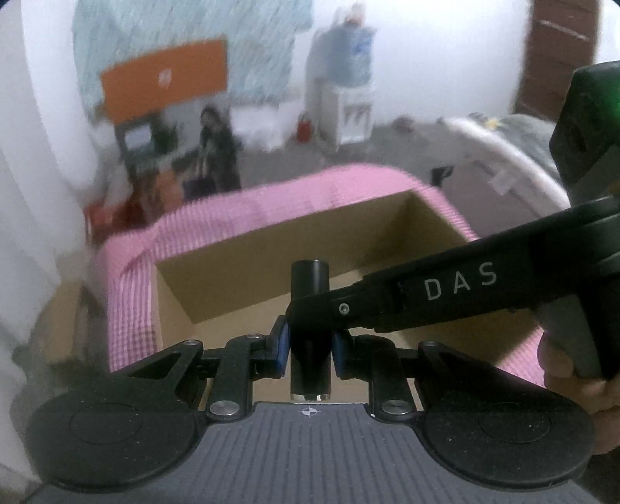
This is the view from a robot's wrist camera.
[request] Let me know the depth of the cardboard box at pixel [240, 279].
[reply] 31.4 centimeters
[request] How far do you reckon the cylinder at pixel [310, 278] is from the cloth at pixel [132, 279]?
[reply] 34.2 centimeters
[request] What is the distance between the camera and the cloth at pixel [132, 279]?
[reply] 36.6 centimeters
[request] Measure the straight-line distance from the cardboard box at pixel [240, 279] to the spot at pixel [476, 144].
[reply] 65.4 centimeters
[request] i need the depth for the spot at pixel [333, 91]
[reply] 146.5 centimeters
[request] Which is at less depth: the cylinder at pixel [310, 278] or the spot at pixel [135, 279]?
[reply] the cylinder at pixel [310, 278]
